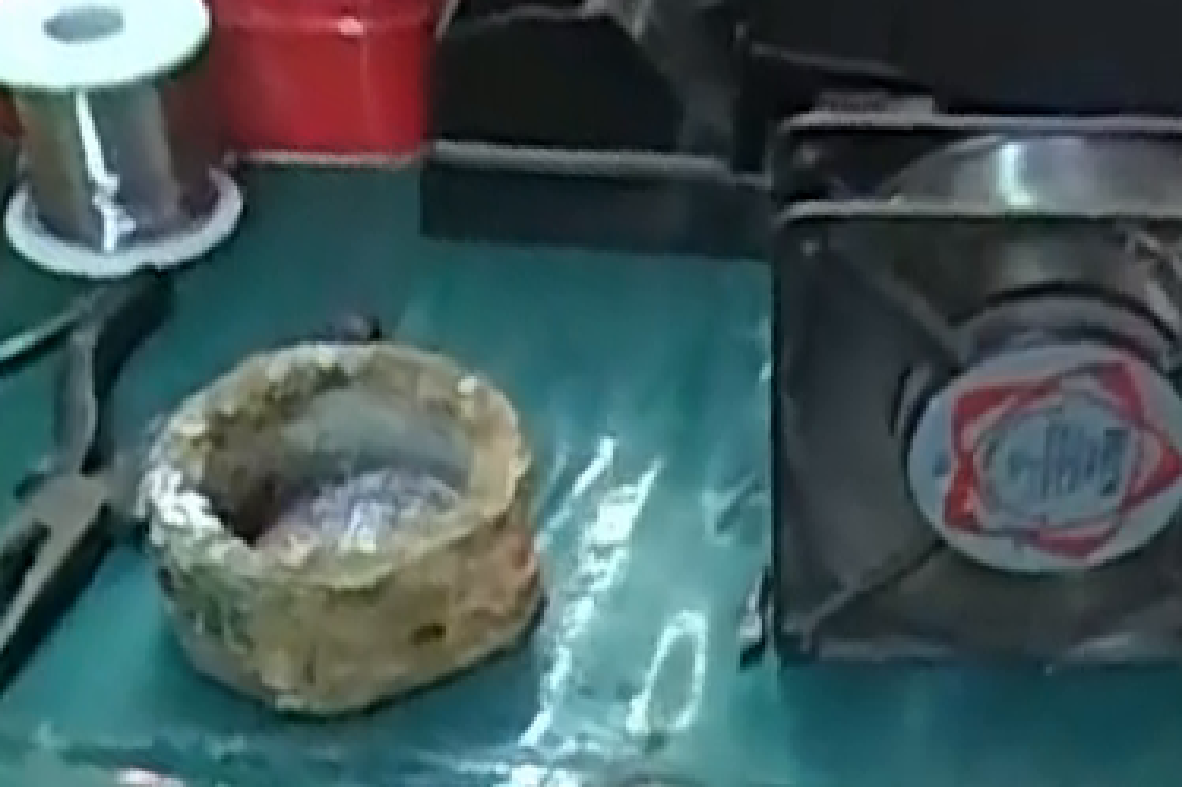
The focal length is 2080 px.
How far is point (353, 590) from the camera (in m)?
0.450
